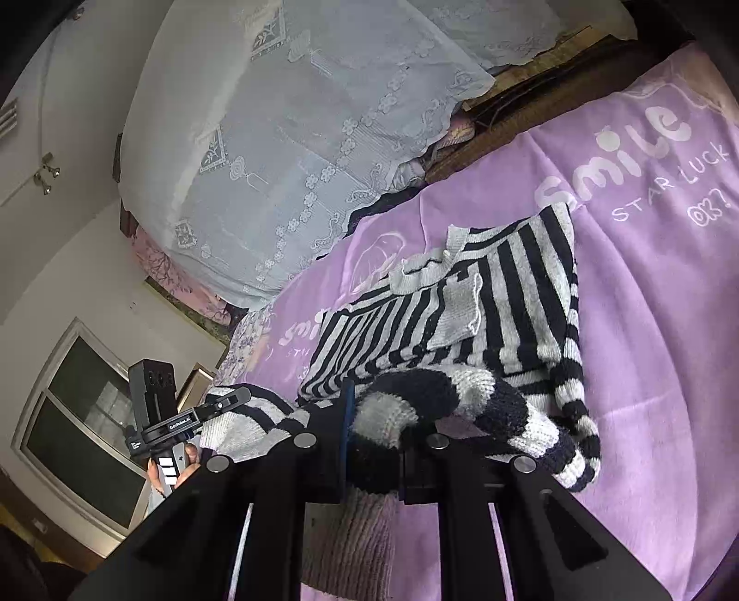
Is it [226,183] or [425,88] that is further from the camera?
[226,183]

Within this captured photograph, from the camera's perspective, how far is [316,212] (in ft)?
2.76

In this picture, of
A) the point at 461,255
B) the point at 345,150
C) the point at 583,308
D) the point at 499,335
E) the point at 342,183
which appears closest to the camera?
the point at 583,308

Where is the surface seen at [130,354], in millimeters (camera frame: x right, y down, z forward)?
(-1597, 267, 1376)

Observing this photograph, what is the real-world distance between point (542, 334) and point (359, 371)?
202 millimetres

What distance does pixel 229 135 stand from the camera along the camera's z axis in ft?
2.25

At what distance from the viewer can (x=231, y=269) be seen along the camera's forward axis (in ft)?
3.64

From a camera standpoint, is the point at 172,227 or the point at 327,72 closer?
the point at 327,72

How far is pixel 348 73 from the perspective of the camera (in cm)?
48.2

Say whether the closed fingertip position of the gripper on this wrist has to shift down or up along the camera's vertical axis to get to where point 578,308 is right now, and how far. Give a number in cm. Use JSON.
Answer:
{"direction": "up", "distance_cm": 4.1}

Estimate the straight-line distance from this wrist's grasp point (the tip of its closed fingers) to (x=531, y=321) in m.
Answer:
0.14

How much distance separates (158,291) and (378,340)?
6.615 feet

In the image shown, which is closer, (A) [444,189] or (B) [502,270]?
(B) [502,270]

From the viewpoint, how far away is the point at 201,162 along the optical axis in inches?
30.26

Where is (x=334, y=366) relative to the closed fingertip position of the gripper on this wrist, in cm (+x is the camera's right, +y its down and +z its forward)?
(-5.2, 3.8, 27.0)

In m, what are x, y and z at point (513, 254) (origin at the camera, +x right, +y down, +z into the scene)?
(0.137, -0.058, 0.244)

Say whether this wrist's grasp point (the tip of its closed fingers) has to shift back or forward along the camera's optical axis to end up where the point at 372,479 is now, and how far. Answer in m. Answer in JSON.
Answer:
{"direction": "back", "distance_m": 0.041}

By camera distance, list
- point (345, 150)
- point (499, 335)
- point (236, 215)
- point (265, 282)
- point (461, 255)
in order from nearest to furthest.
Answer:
point (499, 335)
point (461, 255)
point (345, 150)
point (236, 215)
point (265, 282)

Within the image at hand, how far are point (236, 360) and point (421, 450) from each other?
1132 millimetres

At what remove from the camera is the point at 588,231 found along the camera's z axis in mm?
196

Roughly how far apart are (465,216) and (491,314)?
0.21 metres

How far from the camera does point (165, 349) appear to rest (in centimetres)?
157.9

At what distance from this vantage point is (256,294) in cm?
119.7

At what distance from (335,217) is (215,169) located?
1.543 ft

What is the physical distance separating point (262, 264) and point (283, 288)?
133 millimetres

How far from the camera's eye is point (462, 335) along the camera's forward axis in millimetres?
243

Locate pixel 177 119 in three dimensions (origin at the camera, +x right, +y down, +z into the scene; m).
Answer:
(-0.681, -0.688, 0.650)
